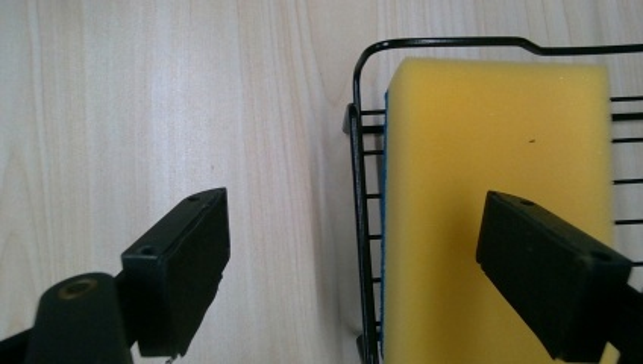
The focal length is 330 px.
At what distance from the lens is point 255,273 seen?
0.170 metres

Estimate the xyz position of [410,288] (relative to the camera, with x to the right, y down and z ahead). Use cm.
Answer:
(2.9, 3.5, 10.6)

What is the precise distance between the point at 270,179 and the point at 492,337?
11.8 cm

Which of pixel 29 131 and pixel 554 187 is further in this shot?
pixel 29 131

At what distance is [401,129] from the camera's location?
0.367 ft

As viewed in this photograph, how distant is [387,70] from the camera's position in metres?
0.178

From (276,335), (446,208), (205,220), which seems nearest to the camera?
(205,220)

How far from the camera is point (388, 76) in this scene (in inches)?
7.00

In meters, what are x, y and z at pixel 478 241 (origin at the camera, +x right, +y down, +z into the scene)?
(0.046, 0.018, 0.096)

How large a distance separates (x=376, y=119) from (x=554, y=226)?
0.116m

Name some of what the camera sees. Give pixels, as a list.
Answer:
- wire basket [363,228]

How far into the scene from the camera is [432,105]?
10.9cm

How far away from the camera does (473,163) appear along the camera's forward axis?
0.353 ft

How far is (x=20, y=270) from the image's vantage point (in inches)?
6.59

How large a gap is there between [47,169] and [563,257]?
21.9 cm

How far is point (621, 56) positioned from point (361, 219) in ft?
0.592

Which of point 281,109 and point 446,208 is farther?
point 281,109

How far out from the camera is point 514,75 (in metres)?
0.110
